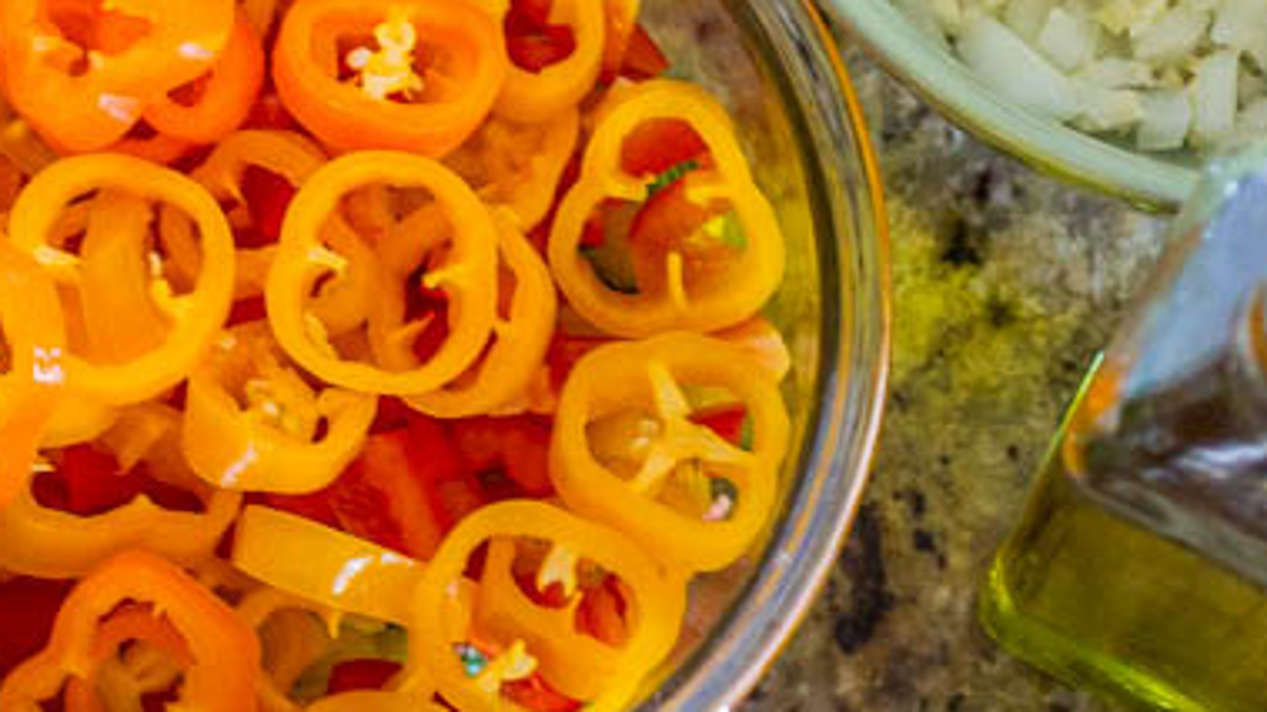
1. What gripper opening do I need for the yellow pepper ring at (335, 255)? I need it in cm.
3.6
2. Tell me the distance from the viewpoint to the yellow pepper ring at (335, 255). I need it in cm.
63.8
